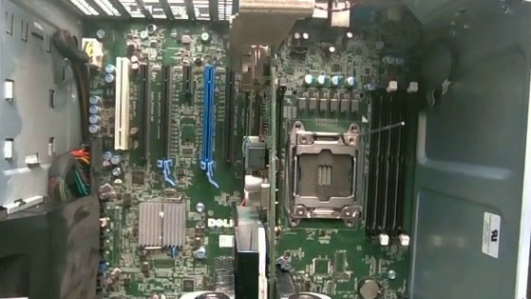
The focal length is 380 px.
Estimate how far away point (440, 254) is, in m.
0.326
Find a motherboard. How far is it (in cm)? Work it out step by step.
Position in the image: (183, 130)
Endpoints: (102, 171), (405, 159)
Size in the image = √((405 − 102)² + (171 − 159)²) = 303 px
True size ≈ 29.7 cm
Depth = focal length × true size ÷ size in the image = 380 × 29.7 ÷ 303 = 37.2 cm
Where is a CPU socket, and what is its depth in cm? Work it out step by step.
Position in the image: (321, 158)
Endpoints: (322, 132), (323, 218)
Size in the image = √((323 − 322)² + (218 − 132)²) = 86 px
True size ≈ 8.4 cm
Depth = focal length × true size ÷ size in the image = 380 × 8.4 ÷ 86 = 37.1 cm
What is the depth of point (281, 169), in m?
0.366
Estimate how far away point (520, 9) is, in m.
0.232
